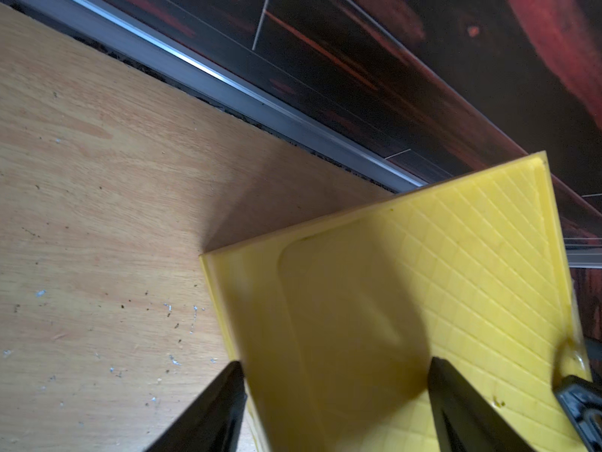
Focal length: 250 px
Quick one: depth of the point at (x=147, y=335)?
=> Approximately 25.1 cm
Depth reading at the point at (x=589, y=331)?
=> Approximately 44.7 cm
Say how far the point at (x=400, y=127) is from the point at (x=589, y=331).
=> Approximately 58.7 cm
What's farther from the viewpoint: the point at (x=207, y=433) or the point at (x=108, y=184)?
=> The point at (x=108, y=184)
Check whether the distance from the camera to the point at (x=514, y=135) exceeds 40 cm.
=> No
How far is the point at (x=476, y=184) from me, looking through this camera?
=> Approximately 10.7 cm
How far is the point at (x=207, y=433) located from the point at (x=476, y=184)?
=> Approximately 13.1 cm
